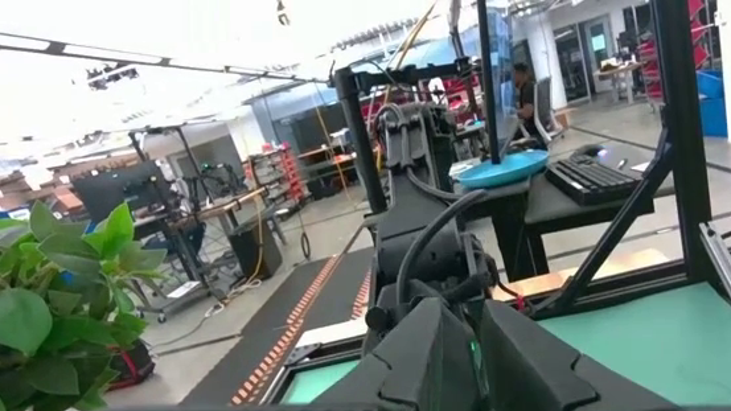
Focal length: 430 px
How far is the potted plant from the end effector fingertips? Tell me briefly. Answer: 11.6 inches from the fingertips.
